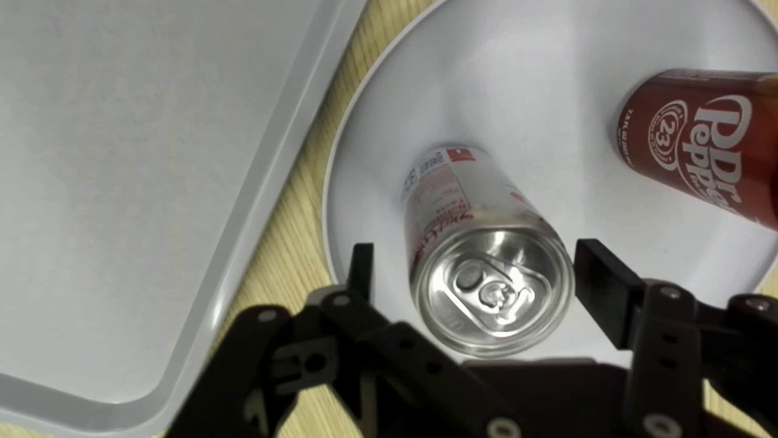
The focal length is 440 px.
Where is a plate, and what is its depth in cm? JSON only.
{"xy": [516, 73], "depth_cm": 22.5}
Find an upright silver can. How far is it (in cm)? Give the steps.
Pixel: (486, 249)
Endpoints: (416, 307), (531, 205)
Size in pixels = √((531 - 416)² + (307 - 205)²) = 154 px
Actual size ≈ 5.5 cm
Depth = focal length · actual size / size in pixels = 440 · 5.5 / 154 = 15.7 cm
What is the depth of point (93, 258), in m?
0.250
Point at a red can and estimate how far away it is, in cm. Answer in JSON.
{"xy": [699, 145], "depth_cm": 17.8}
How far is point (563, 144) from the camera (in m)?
0.240
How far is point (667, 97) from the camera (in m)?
0.204
